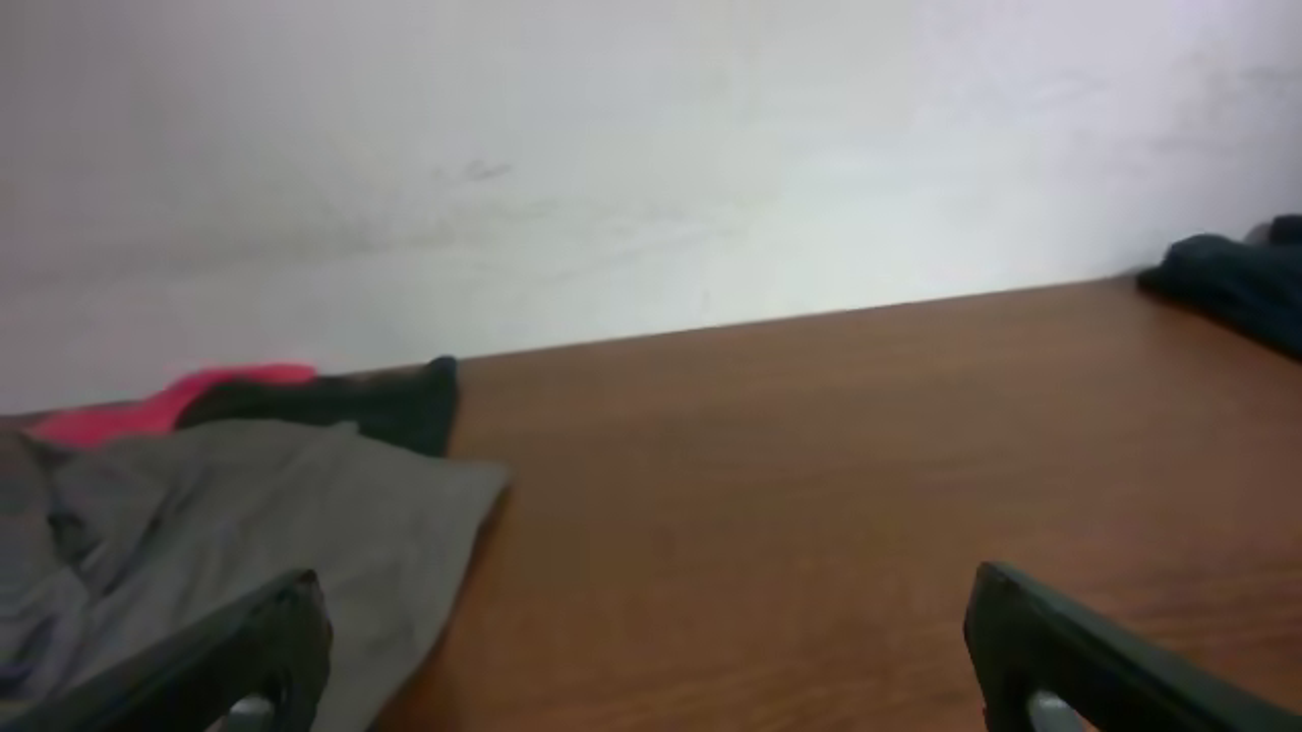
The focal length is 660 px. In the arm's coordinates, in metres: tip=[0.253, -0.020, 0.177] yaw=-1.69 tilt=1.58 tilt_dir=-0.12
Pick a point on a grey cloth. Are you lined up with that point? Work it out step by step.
Grey cloth: at (155, 521)
Spot straight below the gripper: below the image
Offset right in the image ~ -0.274 m
Offset up in the image ~ 0.203 m
Image right, in the arm's axes = (cos(yaw), sin(yaw)) = (cos(-1.69), sin(-1.69)) = (-0.119, -0.993)
Image up, in the arm's axes = (-sin(yaw), cos(yaw)) = (0.993, -0.119)
Move = offset right * image right + offset up * image up = -0.274 * (-0.119, -0.993) + 0.203 * (0.993, -0.119) = (0.234, 0.248) m
Goal = tip + move = (0.253, -0.020) + (0.234, 0.248) = (0.487, 0.228) m
Distance to move = sqrt(0.234**2 + 0.248**2) = 0.341 m
Lined up (within 0.02 m)? 0.341 >= 0.02, so no
